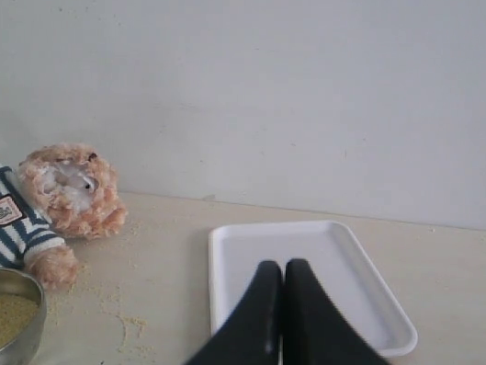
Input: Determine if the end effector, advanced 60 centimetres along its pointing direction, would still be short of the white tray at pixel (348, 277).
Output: No
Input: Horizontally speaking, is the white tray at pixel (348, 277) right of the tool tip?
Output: Yes
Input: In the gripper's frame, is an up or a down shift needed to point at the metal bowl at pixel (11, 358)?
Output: down
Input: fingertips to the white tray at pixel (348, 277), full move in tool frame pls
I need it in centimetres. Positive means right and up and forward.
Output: (8.0, -23.9, 36.6)
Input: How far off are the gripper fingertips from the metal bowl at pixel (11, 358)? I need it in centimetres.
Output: 31.5
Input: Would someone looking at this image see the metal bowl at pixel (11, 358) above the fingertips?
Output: No
